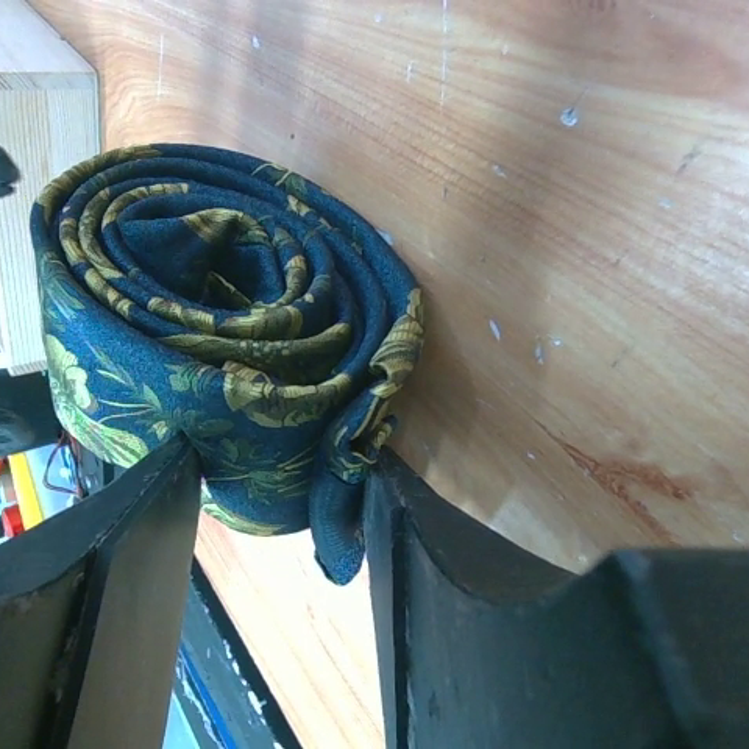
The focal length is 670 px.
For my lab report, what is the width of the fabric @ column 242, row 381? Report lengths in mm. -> Around 89 mm.
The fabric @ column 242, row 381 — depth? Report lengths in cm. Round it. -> Around 13 cm.
